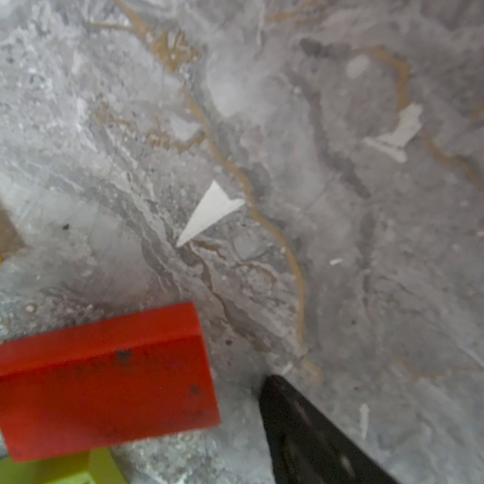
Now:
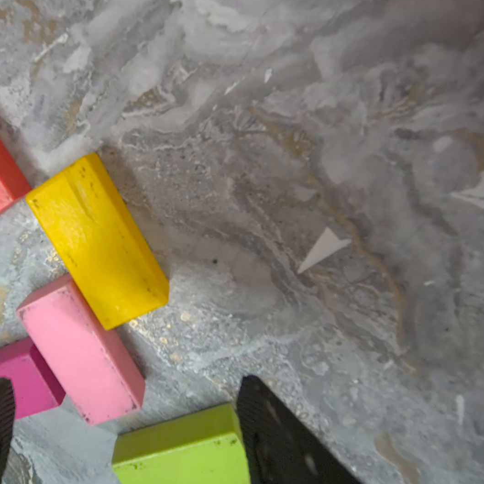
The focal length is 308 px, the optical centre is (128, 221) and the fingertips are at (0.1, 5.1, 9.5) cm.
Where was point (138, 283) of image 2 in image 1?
out of view
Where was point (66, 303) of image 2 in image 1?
out of view
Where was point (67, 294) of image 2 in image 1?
out of view
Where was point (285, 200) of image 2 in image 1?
[158, 138]
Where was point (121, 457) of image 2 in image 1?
out of view
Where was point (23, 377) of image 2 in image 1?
out of view
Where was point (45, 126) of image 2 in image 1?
out of view
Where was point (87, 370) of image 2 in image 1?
out of view
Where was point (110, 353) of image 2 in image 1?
out of view
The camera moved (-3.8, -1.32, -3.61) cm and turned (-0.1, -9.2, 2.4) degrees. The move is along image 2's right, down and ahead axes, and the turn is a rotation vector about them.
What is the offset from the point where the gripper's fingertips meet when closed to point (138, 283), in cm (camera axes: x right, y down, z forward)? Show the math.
Match in image 1: out of view, so can't triangulate
Estimated depth ≈ 11.4 cm
Right of the camera ≈ 0.4 cm
Down from the camera ≈ 2.1 cm
From the fingertips = (right, down, depth) − fingertips = (0.4, 2.1, 11.4) − (0.1, 5.1, 9.5) = (0.3, -3.0, 1.9) cm
Is that point where the fingertips would close? no
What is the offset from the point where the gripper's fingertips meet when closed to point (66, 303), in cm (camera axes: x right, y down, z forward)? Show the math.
Match in image 1: out of view, so can't triangulate
Estimated depth ≈ 12.2 cm
Right of the camera ≈ -2.5 cm
Down from the camera ≈ 3.0 cm
From the fingertips = (right, down, depth) − fingertips = (-2.5, 3.0, 12.2) − (0.1, 5.1, 9.5) = (-2.6, -2.1, 2.7) cm
Is that point where the fingertips would close? no
